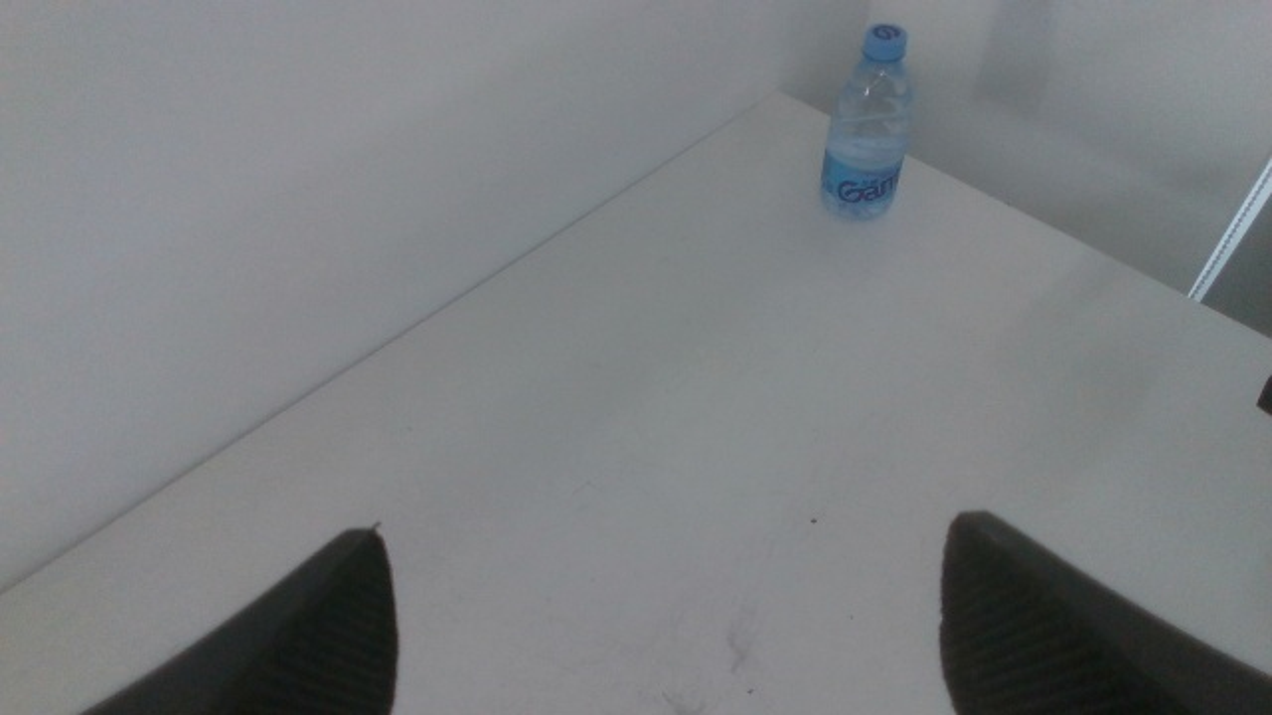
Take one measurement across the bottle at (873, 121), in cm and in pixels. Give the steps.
Real size ~ 5.9 cm
Endpoints: (833, 112), (906, 130)
Size in the image = sqrt((906 - 833)**2 + (130 - 112)**2) = 75 px
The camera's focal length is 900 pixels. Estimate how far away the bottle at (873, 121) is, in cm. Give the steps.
Depth = focal length * real size / size in the image = 900 * 5.9 / 75 = 70.8 cm
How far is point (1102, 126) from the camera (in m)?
0.848
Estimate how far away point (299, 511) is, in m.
0.632
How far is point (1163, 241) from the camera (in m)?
0.872
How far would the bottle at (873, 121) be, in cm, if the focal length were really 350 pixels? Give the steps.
Depth = focal length * real size / size in the image = 350 * 5.9 / 75 = 27.5 cm
